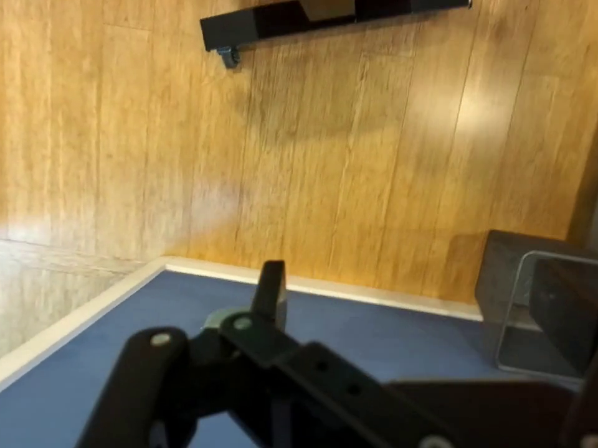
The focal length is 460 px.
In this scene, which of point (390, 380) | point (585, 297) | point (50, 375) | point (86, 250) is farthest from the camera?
point (86, 250)

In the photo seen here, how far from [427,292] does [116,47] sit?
104.6 cm

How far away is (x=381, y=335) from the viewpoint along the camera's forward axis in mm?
1036

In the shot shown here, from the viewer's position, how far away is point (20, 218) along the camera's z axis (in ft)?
4.455

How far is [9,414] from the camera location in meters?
0.664

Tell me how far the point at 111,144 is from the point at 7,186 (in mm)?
344

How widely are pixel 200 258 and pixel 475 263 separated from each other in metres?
0.764

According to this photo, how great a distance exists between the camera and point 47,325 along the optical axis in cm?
143.7

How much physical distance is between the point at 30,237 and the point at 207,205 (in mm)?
544

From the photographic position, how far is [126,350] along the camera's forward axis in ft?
0.348

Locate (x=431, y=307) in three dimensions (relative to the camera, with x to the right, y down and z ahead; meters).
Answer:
(0.359, 0.226, 1.214)

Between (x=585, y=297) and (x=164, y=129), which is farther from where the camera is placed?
(x=164, y=129)

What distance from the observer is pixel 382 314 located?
115.4cm

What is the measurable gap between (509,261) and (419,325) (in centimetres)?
26.5

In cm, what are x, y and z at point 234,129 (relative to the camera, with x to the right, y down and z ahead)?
(-16.8, -24.9, 121.0)

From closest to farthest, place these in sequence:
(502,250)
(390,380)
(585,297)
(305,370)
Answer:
1. (305,370)
2. (585,297)
3. (390,380)
4. (502,250)

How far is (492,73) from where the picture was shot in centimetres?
110.5

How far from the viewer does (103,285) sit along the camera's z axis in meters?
1.376

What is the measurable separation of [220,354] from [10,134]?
1440 millimetres

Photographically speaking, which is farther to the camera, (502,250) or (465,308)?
(465,308)

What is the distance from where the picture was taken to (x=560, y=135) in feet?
3.672

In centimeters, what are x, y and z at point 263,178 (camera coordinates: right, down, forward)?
(-9.4, -12.3, 123.3)

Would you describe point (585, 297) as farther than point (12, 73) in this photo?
No
